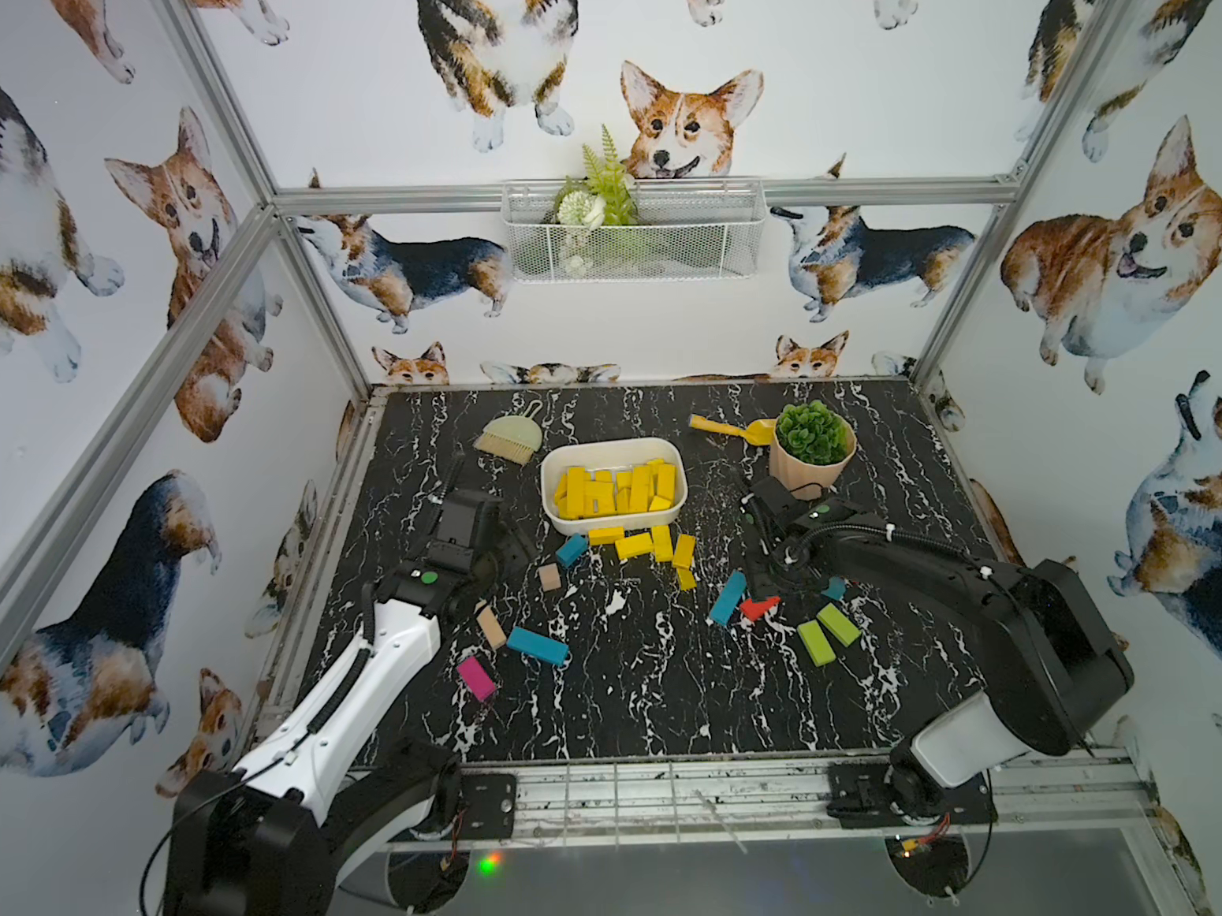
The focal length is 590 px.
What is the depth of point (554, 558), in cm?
97.3
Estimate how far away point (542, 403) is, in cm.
121.0
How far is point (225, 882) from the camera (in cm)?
41.0
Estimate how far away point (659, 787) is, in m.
0.775
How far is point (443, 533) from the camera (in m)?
0.632
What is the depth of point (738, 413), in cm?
119.8
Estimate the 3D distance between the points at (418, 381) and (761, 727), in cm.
93.4
